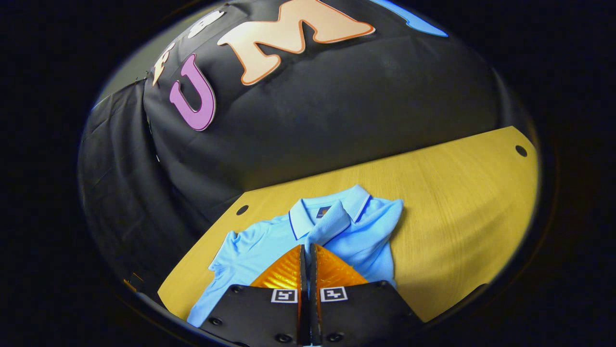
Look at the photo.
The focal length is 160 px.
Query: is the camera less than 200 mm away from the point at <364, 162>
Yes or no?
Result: no
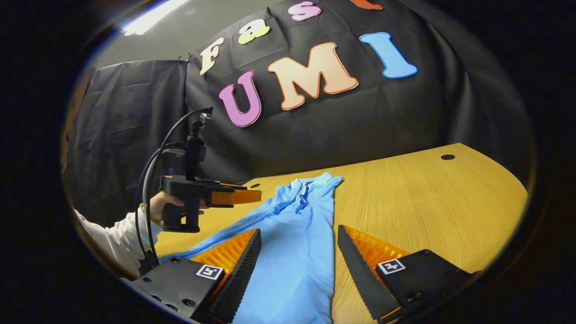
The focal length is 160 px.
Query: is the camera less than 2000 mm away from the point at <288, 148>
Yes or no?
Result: yes
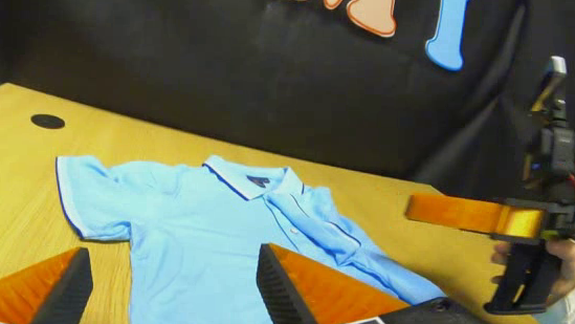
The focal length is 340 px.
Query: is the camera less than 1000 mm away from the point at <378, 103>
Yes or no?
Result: yes
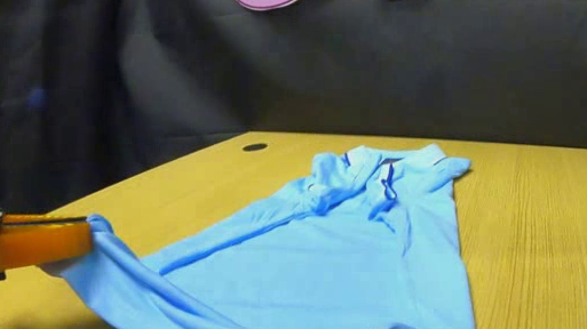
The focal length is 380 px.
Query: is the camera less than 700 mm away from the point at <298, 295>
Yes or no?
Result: yes
